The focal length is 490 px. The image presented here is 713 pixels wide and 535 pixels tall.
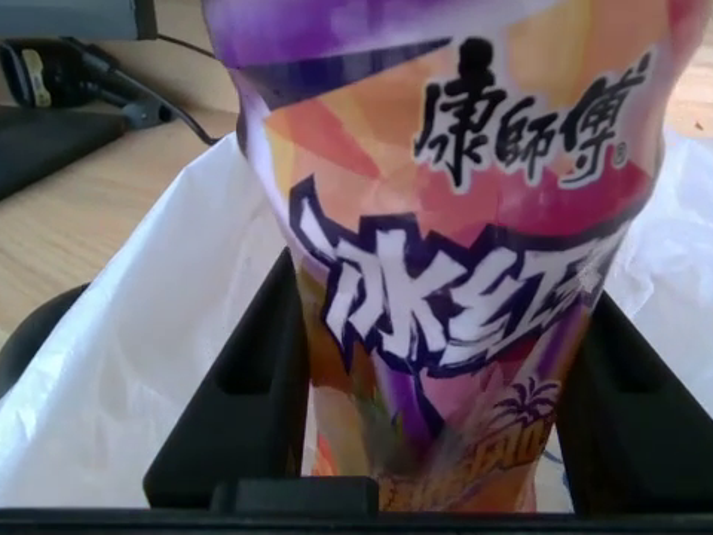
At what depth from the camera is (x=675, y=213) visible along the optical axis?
17.6 centimetres

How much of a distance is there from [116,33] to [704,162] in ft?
1.004

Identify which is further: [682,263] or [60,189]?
[60,189]

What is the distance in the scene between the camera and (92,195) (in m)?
0.370

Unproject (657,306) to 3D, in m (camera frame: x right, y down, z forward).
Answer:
(0.115, 0.015, 0.179)

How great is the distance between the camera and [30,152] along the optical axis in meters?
0.412

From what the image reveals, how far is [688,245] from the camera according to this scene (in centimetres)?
17.4

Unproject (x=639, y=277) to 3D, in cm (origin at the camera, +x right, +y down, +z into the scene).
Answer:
(11.0, 0.4, 18.3)

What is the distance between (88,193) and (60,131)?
0.371 ft

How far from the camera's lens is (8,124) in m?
0.462

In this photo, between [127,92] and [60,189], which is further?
[127,92]

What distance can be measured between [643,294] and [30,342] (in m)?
0.245

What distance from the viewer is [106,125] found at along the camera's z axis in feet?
1.468

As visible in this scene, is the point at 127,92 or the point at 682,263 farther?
the point at 127,92

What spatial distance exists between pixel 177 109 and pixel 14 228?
18.1 centimetres

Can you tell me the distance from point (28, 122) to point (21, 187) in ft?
0.386

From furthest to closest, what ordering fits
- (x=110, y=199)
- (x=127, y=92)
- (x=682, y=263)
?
(x=127, y=92) > (x=110, y=199) > (x=682, y=263)

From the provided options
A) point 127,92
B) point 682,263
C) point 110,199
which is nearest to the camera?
point 682,263

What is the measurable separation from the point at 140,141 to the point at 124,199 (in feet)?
0.356

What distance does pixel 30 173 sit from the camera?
388 mm

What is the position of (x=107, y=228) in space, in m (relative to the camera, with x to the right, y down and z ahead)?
(-0.162, -0.026, 0.331)

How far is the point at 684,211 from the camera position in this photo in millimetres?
174

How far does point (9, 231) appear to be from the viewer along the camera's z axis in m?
0.339
